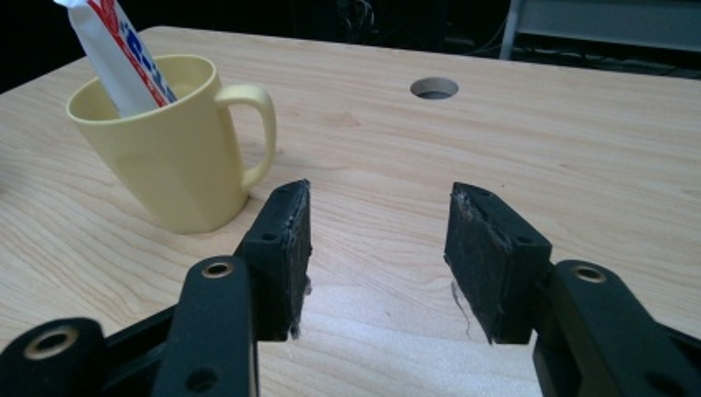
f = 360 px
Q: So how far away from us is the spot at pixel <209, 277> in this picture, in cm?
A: 6.7
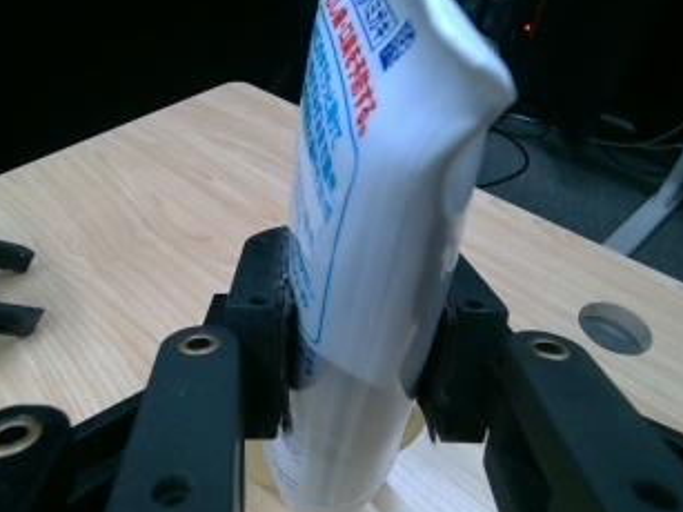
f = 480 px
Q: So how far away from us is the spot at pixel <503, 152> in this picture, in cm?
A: 174.3
